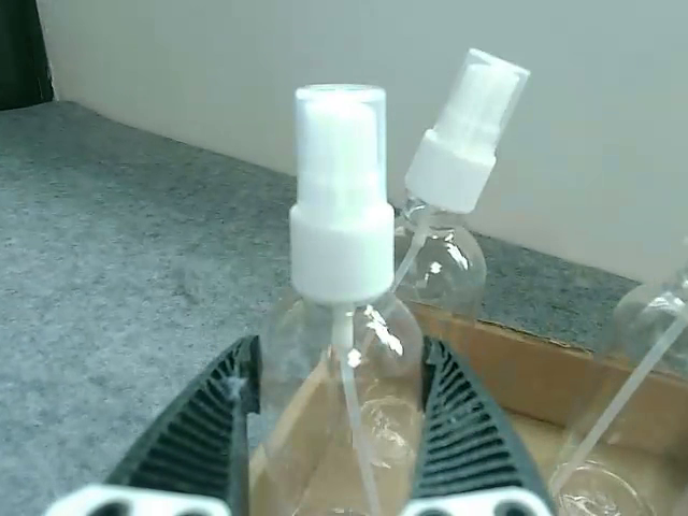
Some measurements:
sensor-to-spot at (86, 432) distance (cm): 19.0
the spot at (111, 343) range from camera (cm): 23.4
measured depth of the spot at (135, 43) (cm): 48.5
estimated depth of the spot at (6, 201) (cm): 35.4
